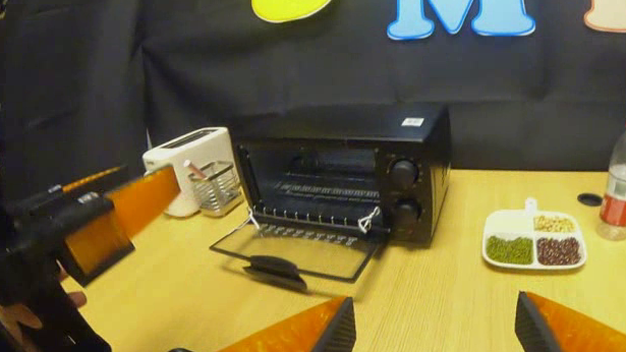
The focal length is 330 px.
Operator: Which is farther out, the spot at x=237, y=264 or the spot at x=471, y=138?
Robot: the spot at x=471, y=138
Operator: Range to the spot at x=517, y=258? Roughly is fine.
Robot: 350 millimetres
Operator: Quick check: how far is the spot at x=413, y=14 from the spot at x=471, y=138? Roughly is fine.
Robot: 356 millimetres
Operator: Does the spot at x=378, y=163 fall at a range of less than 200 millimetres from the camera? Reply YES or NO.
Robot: NO
